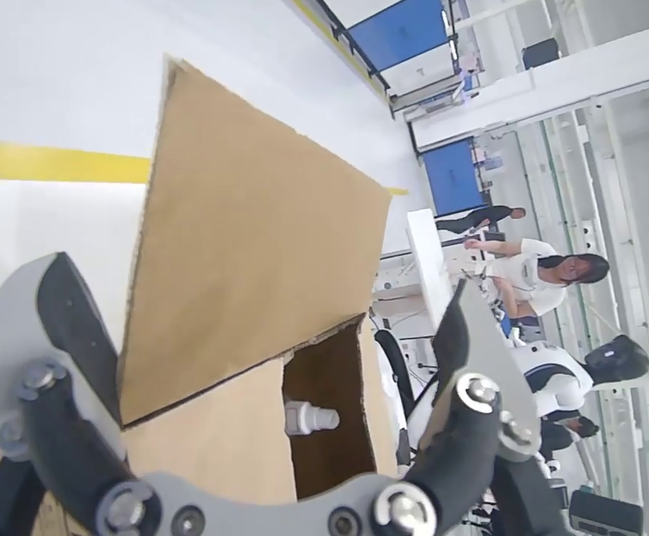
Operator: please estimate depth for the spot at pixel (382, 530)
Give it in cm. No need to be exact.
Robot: 6
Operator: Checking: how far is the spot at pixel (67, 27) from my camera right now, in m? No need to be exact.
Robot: 0.94
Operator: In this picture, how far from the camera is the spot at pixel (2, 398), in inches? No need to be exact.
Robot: 3
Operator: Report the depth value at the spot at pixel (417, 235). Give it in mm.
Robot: 1761
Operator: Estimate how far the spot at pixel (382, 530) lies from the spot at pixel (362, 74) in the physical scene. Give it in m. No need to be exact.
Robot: 4.82
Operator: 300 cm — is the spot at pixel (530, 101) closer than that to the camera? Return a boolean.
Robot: false
